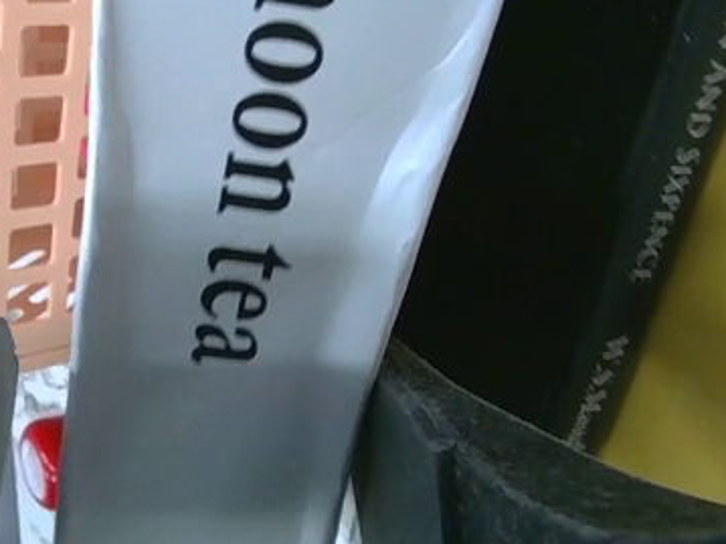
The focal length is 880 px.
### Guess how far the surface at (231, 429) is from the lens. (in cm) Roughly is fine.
approx. 12 cm

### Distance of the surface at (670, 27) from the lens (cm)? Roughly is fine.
approx. 13 cm

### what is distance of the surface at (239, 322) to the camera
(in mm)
approx. 108 mm

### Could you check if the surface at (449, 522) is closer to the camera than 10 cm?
yes

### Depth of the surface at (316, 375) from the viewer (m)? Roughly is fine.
approx. 0.11 m

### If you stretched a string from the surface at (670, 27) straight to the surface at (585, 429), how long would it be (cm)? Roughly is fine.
approx. 7 cm

